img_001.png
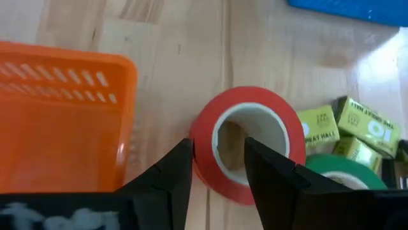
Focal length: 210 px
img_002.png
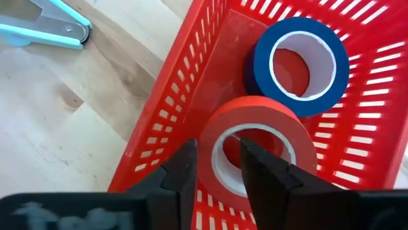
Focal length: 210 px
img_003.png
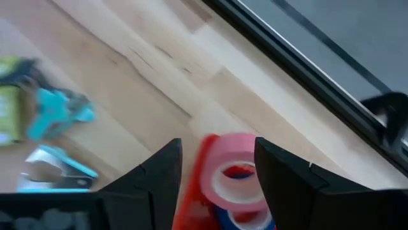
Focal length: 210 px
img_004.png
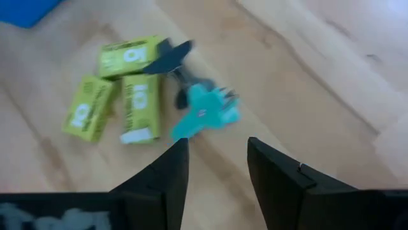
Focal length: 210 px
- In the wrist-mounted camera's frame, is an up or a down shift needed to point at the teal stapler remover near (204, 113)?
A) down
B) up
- B
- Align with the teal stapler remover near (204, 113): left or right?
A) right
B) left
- B
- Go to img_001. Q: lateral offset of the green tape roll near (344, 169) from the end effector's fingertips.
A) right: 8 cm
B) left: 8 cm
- A
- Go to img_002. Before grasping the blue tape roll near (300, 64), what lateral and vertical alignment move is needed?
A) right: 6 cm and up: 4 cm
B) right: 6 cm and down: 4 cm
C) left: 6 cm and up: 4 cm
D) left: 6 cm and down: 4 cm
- A
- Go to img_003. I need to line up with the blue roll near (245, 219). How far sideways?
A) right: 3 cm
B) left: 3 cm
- A
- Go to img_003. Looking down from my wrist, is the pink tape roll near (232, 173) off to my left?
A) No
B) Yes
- A
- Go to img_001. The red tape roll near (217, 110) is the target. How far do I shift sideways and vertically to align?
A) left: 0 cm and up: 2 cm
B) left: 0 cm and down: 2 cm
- A
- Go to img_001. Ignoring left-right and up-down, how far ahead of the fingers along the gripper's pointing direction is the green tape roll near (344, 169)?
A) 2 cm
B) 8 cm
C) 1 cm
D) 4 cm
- A
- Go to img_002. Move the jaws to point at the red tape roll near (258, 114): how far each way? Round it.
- Right: 2 cm and up: 2 cm
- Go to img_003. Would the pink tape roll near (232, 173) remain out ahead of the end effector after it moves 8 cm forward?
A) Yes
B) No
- B
